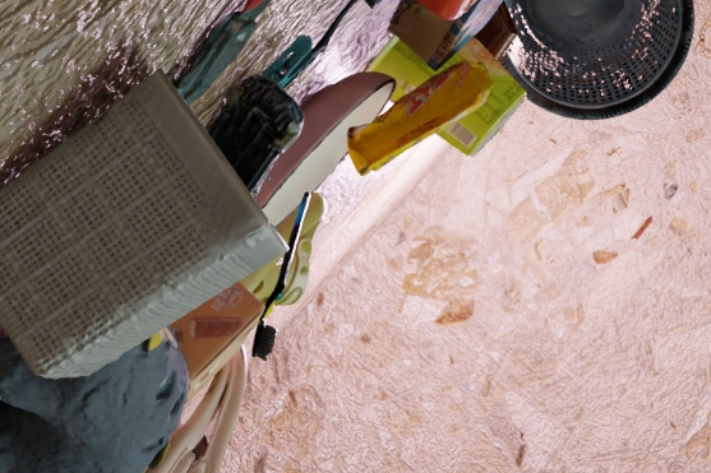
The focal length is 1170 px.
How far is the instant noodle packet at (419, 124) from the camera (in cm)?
93.5
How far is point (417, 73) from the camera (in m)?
1.010
